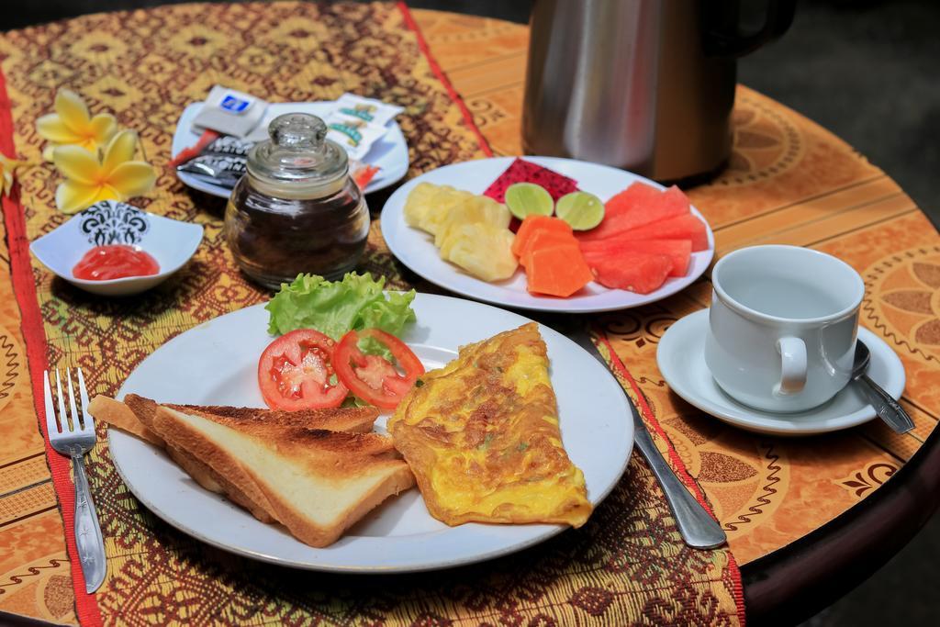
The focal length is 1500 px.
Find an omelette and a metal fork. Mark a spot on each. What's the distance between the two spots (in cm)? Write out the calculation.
Omelette: pixel (492, 437), depth ≈ 77.9 cm
Metal fork: pixel (76, 449), depth ≈ 80.2 cm
Offset across the image ≈ 22.3 cm
Depth offset = 80.2 − 77.9 = 2.3 cm
Straight-line distance = √(offset across the image² + depth offset²) = √(22.3² + 2.3²) = 22.4 cm
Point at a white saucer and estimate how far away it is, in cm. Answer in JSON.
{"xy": [730, 410], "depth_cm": 83.3}
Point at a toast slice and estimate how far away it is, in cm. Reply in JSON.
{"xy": [204, 473], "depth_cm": 75.3}
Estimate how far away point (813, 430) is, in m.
0.815
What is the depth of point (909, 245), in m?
1.045
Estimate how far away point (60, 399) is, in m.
0.833
